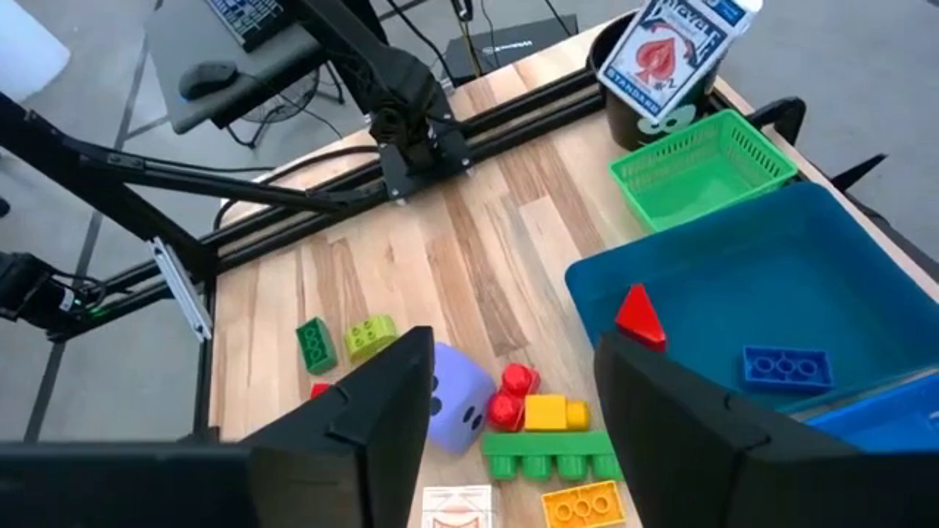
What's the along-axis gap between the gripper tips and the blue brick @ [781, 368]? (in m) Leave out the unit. 0.261
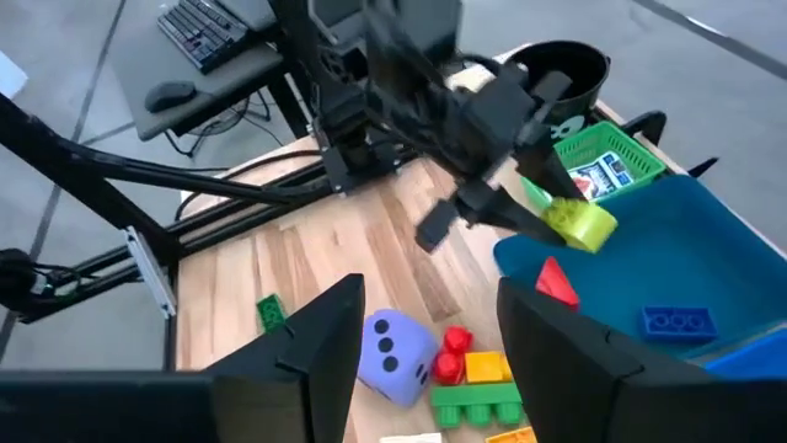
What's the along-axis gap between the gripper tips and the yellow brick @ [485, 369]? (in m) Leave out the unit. 0.254
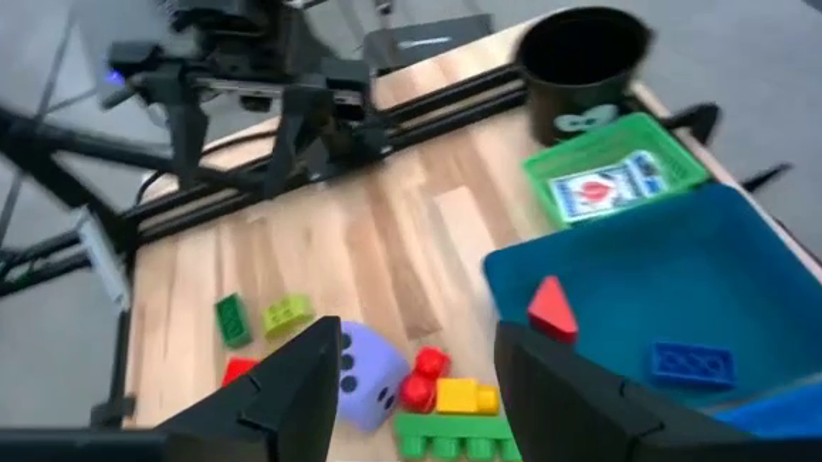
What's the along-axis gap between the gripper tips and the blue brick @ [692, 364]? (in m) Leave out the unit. 0.257
